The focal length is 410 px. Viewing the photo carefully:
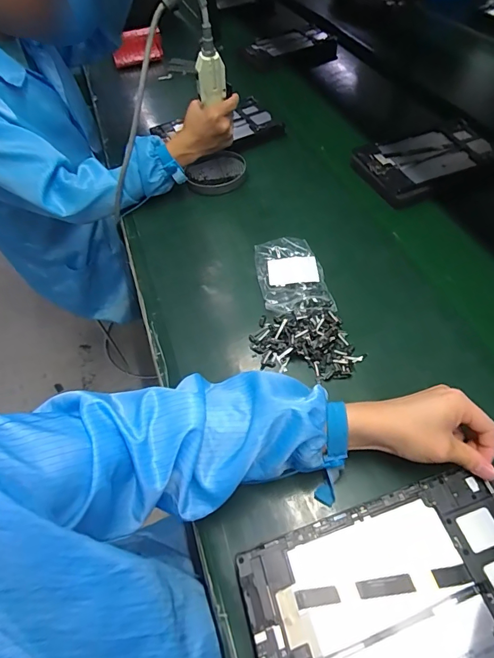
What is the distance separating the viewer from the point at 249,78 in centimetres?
100.6

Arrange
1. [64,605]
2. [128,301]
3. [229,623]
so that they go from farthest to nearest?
[128,301], [229,623], [64,605]

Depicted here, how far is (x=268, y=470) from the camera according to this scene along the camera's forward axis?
38.9 centimetres

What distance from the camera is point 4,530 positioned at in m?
0.27

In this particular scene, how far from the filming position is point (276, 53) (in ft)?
3.37

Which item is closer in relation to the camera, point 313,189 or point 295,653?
point 295,653

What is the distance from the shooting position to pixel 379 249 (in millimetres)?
622

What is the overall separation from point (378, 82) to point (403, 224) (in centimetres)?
69.6

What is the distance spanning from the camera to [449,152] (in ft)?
2.31

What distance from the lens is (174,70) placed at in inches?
41.32

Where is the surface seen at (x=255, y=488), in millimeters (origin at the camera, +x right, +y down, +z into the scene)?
(12, 158, 435)

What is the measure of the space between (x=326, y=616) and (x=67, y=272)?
0.83m

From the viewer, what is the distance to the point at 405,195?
0.66 meters

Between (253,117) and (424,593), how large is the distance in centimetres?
84.1

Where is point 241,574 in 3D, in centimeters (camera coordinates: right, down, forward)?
(-0.2, 20.3, 36.8)

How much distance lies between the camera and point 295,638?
0.34 m

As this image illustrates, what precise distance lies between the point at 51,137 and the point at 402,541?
2.572ft

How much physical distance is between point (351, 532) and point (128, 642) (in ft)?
0.64

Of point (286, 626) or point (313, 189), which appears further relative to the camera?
point (313, 189)

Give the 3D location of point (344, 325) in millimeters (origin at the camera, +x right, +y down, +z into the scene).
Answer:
(132, -9, 533)

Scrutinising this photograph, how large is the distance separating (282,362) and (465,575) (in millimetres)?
267

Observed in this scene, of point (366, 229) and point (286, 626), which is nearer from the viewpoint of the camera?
point (286, 626)

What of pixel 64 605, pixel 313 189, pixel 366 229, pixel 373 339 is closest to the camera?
pixel 64 605
